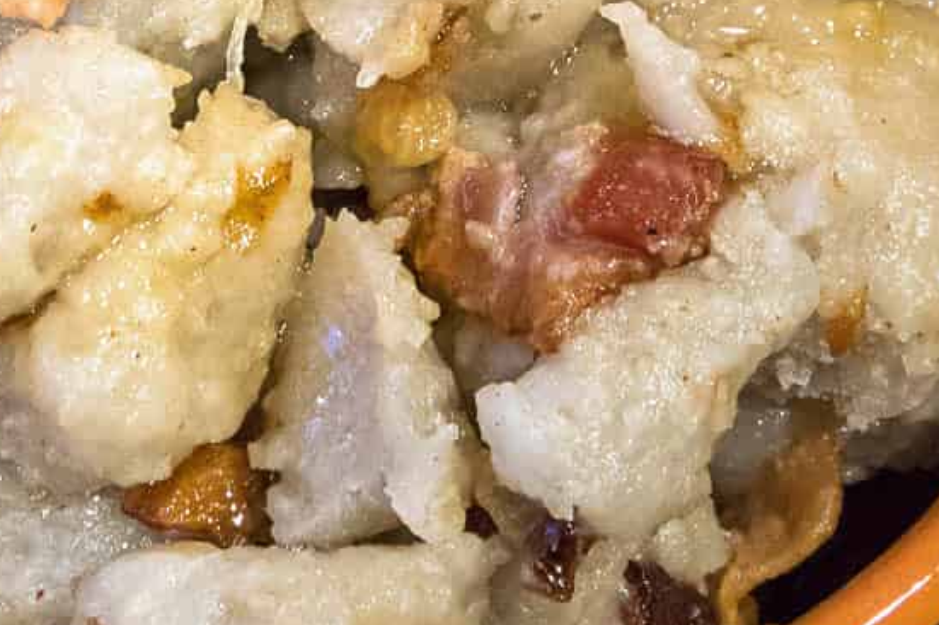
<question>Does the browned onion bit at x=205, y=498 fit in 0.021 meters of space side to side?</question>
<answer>yep</answer>
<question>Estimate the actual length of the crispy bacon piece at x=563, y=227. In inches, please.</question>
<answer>0.9</answer>
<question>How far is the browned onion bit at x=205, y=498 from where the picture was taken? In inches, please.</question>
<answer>8.8</answer>
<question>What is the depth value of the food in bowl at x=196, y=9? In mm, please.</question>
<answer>226</answer>
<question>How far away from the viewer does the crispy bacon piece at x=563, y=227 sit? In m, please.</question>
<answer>0.220</answer>
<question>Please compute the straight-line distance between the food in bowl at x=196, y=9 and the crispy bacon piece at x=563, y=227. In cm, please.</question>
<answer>3.1</answer>
